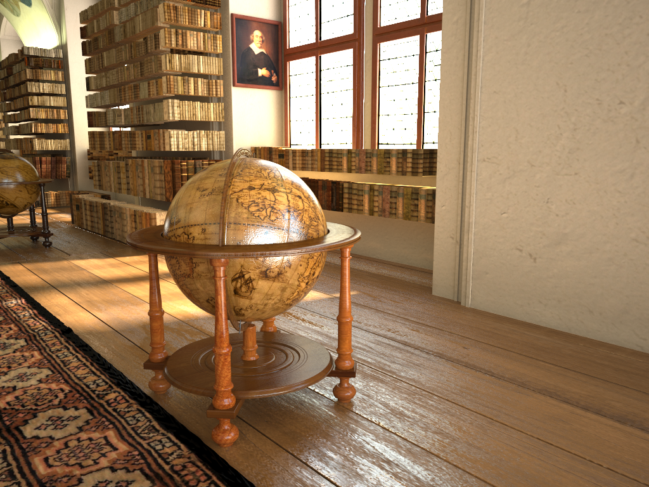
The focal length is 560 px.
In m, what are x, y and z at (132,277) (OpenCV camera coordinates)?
(-2.19, 0.26, 6.42)

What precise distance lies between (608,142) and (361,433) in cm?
280

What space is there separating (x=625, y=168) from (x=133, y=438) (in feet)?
12.0

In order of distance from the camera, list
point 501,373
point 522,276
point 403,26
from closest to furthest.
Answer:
point 501,373, point 522,276, point 403,26

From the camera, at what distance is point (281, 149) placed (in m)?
7.80

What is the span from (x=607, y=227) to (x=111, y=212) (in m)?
7.28

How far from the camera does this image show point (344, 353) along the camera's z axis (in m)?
3.17

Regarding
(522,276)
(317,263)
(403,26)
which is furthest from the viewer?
(403,26)

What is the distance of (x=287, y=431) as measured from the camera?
2.90m

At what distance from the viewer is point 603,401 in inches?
128

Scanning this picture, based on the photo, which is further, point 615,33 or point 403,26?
point 403,26

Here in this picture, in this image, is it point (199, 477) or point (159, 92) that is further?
point (159, 92)

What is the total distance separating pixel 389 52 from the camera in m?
6.89

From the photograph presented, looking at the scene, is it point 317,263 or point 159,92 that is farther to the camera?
point 159,92

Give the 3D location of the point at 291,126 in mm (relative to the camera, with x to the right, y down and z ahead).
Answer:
(-510, -1965, 8616)

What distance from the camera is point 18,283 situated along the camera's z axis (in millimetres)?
6084

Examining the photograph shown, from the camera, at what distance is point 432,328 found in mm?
4585

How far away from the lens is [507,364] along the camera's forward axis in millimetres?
3801

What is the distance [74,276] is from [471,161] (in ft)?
15.0

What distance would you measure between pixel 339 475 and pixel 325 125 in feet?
20.2

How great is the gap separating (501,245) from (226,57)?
522cm

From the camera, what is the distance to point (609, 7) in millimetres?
3957

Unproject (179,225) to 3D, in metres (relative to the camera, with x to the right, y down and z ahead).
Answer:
(-0.72, -0.15, 2.81)
